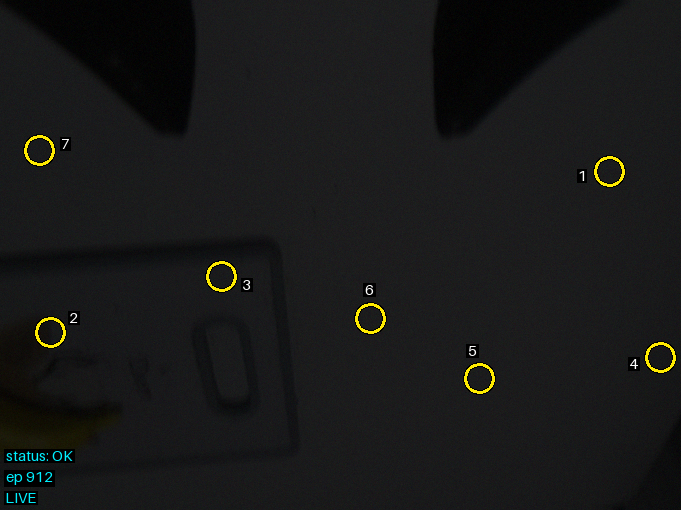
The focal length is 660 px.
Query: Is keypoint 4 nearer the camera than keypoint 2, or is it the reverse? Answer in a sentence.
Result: Keypoint 2 is in front.
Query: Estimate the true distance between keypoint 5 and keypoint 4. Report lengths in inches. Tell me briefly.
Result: About 5.5 inches, straight-line.
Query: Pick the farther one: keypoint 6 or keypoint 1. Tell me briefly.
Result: Looks like keypoint 6.
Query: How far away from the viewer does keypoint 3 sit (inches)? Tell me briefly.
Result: Around 16.8 inches.
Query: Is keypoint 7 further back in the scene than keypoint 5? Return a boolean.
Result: false
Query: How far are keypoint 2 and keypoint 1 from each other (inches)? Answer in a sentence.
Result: I get 14.7 inches.
